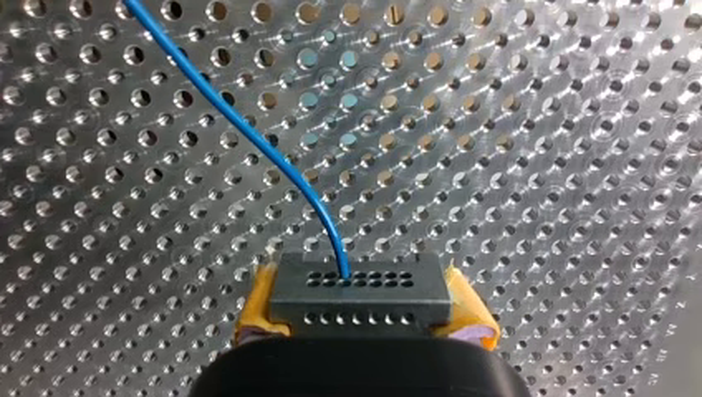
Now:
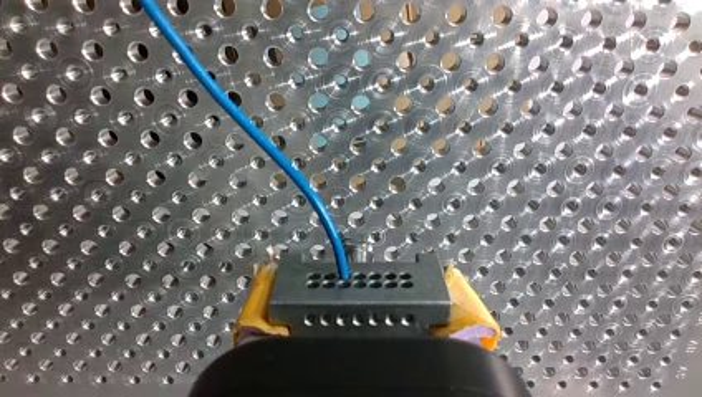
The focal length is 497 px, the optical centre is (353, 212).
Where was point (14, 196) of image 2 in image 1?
[17, 194]
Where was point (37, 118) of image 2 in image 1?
[38, 119]
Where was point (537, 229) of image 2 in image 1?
[520, 219]
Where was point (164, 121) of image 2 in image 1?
[161, 121]
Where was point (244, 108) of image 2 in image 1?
[237, 107]
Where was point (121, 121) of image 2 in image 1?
[119, 121]
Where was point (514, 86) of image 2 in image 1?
[495, 84]
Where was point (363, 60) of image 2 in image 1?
[350, 60]
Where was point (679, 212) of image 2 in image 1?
[655, 202]
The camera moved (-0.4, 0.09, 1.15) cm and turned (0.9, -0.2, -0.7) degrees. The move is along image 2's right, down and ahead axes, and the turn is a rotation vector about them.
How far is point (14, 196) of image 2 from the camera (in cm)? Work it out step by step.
Same point in image 1: (17, 194)
Lens distortion: small
With the camera's turn undone = (17, 194) rotated by (-0.9, 0.2, 0.7) degrees = (20, 198)
Disparity in x = 20 - 14 = 6 px, too small to triangulate
Depth by eye: about 25.3 cm
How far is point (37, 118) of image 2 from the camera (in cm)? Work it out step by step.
Same point in image 1: (38, 119)
Lens distortion: small
With the camera's turn undone = (38, 119) rotated by (-0.9, 0.2, 0.7) degrees = (42, 123)
Disparity in x = 42 - 37 = 5 px, too small to triangulate
Depth by eye: about 23.7 cm
